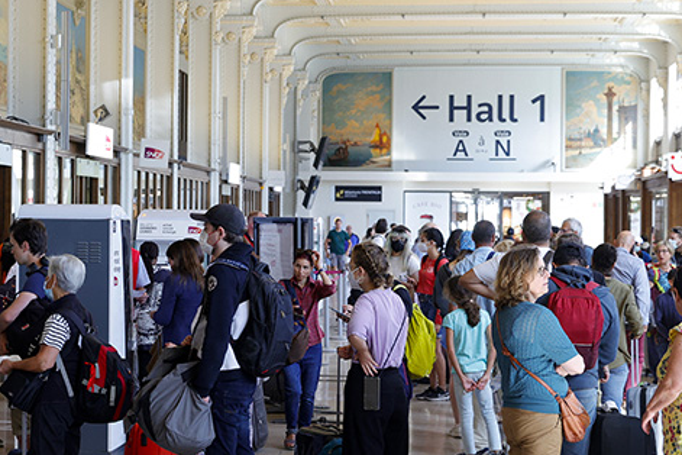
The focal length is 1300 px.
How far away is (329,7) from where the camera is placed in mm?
30759

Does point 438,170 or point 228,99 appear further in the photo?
point 438,170

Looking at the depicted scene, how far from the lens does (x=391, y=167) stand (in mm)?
39668

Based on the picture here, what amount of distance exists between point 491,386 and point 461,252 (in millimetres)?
1264

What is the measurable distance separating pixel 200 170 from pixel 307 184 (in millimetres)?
7815

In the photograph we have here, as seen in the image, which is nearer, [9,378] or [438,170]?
[9,378]

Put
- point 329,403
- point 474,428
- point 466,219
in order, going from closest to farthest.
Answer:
point 474,428 → point 329,403 → point 466,219

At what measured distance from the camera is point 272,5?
31.0m

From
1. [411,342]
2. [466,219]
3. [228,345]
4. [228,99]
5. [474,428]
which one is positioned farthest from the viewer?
[466,219]

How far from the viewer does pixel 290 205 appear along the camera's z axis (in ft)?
130

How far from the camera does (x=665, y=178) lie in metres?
33.3

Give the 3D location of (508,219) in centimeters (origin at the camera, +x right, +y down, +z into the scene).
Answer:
(508, -25, 4028)

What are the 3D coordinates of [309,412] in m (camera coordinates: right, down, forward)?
(-0.25, 1.42, 10.09)

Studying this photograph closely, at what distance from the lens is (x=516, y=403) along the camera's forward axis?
5500mm

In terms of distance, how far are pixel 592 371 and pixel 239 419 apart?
1965 millimetres

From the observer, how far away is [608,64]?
39.4 meters

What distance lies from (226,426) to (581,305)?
188cm

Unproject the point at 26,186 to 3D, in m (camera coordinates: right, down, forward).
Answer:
(-3.67, -0.48, 14.99)

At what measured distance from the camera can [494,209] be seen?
133ft

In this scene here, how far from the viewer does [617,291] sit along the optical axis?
7581 mm

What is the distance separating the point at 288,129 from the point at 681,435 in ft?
110

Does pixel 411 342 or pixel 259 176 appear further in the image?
pixel 259 176

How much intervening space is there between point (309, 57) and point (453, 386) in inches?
1124
